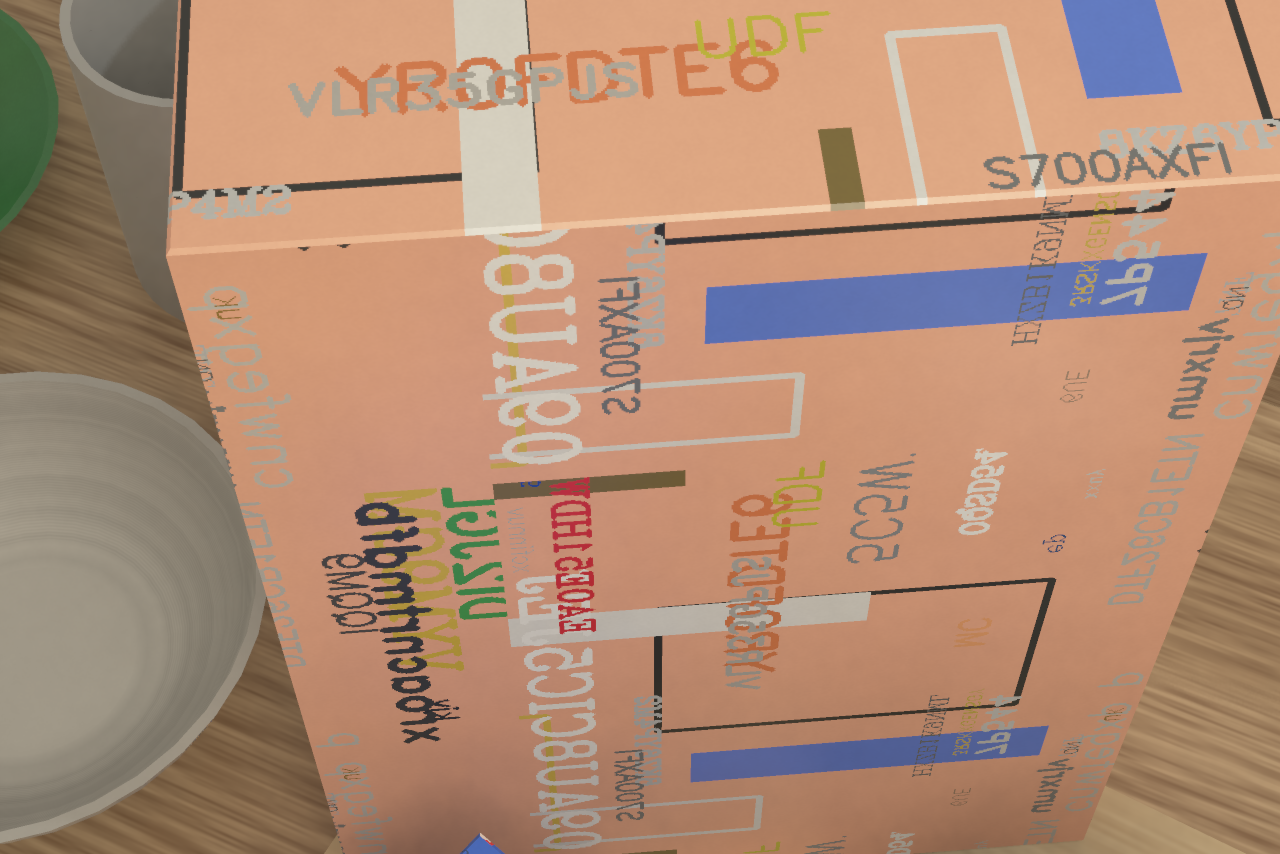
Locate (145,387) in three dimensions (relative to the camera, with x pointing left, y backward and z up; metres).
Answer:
(0.149, -0.661, 0.012)

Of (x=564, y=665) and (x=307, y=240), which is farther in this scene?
(x=564, y=665)

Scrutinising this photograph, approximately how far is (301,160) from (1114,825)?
12.68 inches

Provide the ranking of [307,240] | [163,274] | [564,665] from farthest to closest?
[163,274], [564,665], [307,240]

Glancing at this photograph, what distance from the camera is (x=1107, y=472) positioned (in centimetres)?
42.3

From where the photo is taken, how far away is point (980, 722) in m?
0.51

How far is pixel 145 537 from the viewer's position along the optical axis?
620mm

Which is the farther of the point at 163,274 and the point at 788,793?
the point at 163,274

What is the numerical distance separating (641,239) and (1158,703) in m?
0.30

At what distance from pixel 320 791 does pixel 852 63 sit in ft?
0.97

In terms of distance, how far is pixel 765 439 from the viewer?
0.40 meters

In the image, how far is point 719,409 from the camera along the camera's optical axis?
0.39 meters

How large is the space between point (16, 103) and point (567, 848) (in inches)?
12.50

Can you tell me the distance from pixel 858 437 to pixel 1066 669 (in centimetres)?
11.5

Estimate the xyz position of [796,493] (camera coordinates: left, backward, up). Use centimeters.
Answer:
(-3.0, -42.0, -1.3)

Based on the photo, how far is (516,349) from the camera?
1.227ft

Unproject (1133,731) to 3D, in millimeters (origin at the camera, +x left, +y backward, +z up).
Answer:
(-134, -596, -83)

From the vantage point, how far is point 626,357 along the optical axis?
1.242 feet

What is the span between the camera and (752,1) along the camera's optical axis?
1.231ft

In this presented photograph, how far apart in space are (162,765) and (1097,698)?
229 millimetres

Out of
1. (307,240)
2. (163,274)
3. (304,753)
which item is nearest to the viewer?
(307,240)

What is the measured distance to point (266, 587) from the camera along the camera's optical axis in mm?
433

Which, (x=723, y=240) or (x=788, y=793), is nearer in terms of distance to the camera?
(x=723, y=240)
